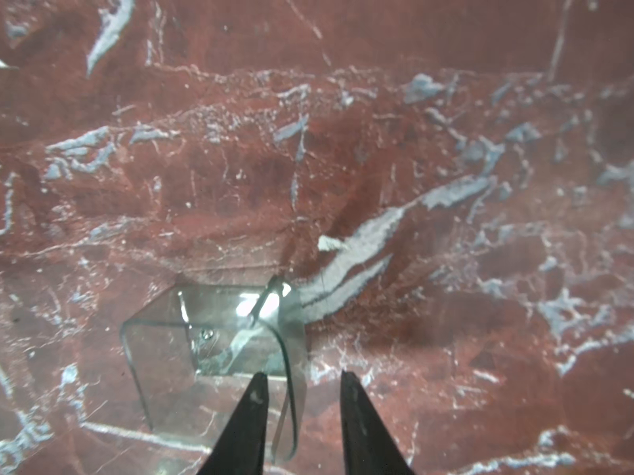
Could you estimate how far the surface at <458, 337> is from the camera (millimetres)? The camera is 107 millimetres from the surface at <458, 337>.
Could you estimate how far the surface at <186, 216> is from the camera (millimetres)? The camera is 101 millimetres from the surface at <186, 216>.
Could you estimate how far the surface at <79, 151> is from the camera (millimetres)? The camera is 96 millimetres from the surface at <79, 151>.
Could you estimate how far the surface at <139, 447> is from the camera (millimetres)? The camera is 144 millimetres from the surface at <139, 447>.
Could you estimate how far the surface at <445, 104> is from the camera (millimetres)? The camera is 83 millimetres from the surface at <445, 104>.
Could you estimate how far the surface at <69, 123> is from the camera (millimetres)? The camera is 93 millimetres from the surface at <69, 123>.
